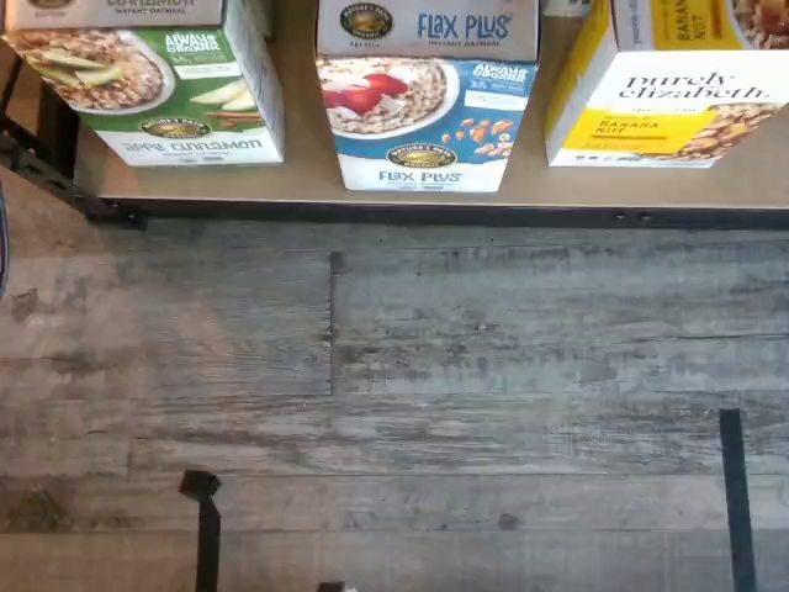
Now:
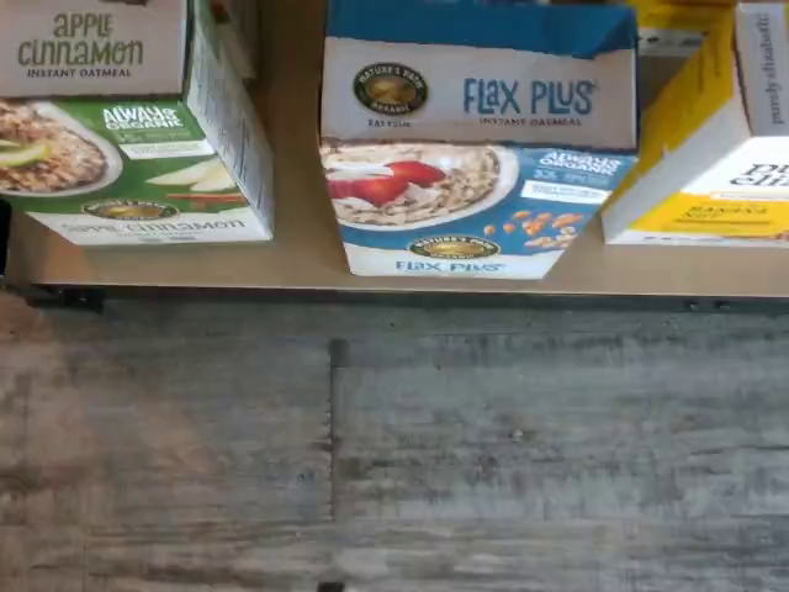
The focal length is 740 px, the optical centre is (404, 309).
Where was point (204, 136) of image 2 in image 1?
[234, 59]
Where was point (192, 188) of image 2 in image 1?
[223, 106]
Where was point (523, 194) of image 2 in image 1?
[465, 103]
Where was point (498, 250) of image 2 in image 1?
[456, 159]
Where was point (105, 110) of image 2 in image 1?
[167, 36]
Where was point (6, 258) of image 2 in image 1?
[73, 175]
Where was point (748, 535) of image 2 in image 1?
[670, 407]
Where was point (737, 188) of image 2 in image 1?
[626, 100]
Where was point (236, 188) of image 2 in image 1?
[255, 108]
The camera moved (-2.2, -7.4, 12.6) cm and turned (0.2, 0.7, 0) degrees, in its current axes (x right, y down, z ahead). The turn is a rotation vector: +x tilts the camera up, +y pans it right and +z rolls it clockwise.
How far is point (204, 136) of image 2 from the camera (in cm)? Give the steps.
Match in image 1: (234, 59)
Lens distortion: small
Corrected for the turn = (234, 59) rotated by (-0.2, -0.7, 0) degrees = (225, 61)
Shift in y = 61 - 136 = -75 px
Pixels from centre = 61 - 309 = -248 px
Depth = (focal length * move down - pixels from centre * move ahead) / shift = (740 * (-7.4) - (-248) * 12.6) / (-75) = (-5476 - (-3124.8)) / (-75) = -2351.2 / (-75) = 31.3 cm
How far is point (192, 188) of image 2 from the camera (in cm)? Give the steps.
Match in image 1: (223, 106)
Lens distortion: small
Corrected for the turn = (223, 106) rotated by (-0.2, -0.7, 0) degrees = (214, 108)
Shift in y = 108 - 188 = -80 px
Pixels from centre = 108 - 309 = -201 px
Depth = (focal length * move down - pixels from centre * move ahead) / shift = (740 * (-7.4) - (-201) * 12.6) / (-80) = (-5476 - (-2532.6)) / (-80) = -2943.4 / (-80) = 36.8 cm
